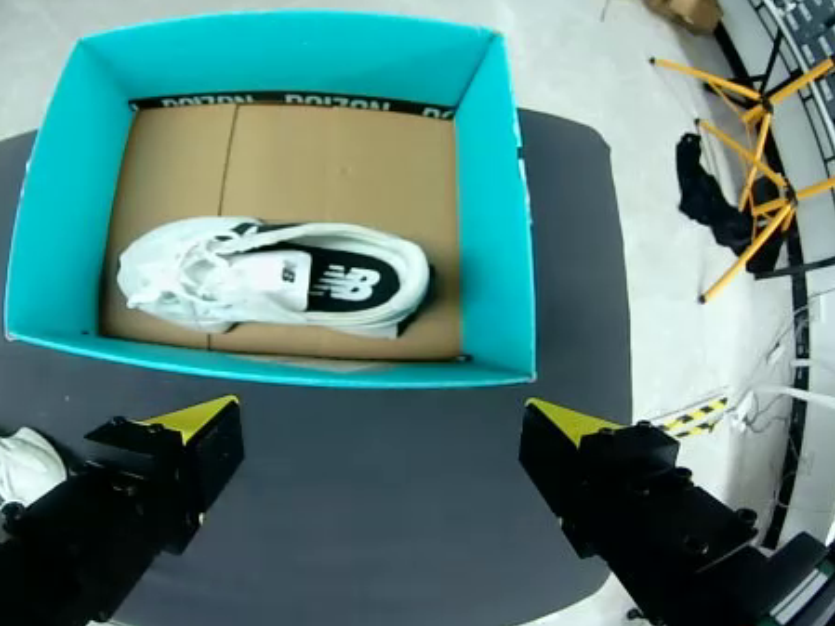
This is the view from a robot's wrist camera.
Q1. If a sheet were pulled sideways across the picture so it covered the shoebox at [374, 121] before the shoe at [209, 273], which side would it come from, right or left?
A1. Right

Q2. If sunlight bounced off a mirror at the shoe at [209, 273] and landed on the shoebox at [374, 121], which way in the frame would the reflected light travel, left or right?
A2. Right

